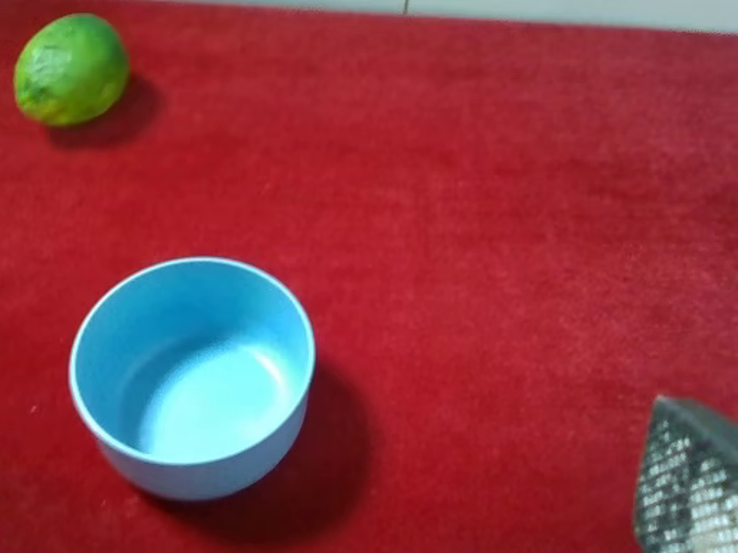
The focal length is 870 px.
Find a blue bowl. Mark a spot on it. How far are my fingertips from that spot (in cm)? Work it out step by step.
Where the fingertips would meet: at (299, 462), depth ≈ 12.0 cm
Blue bowl: at (190, 374), depth ≈ 46.3 cm
Ahead = object depth − fingertip depth = 46.3 − 12.0 = 34.3 cm
Right of the fingertips ≈ -5.1 cm
Down from the fingertips ≈ 3.9 cm
Distance = √(ahead² + right² + down²) = √(34.3² + (-5.1)² + 3.9²) = 34.9 cm
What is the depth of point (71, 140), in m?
0.592
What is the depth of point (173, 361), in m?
0.468
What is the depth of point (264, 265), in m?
0.519
